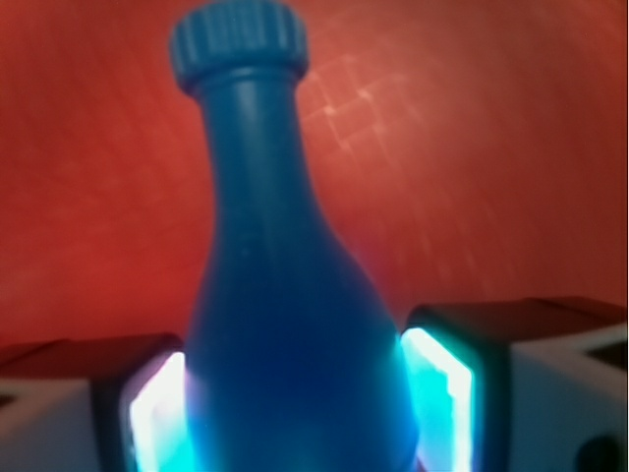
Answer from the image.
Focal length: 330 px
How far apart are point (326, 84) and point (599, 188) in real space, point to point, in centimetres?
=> about 8.6cm
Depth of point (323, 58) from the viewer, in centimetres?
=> about 8.6cm
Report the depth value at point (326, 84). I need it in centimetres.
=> about 8.7cm
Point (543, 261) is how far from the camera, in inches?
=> about 3.6in
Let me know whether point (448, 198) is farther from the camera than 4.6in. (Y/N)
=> N
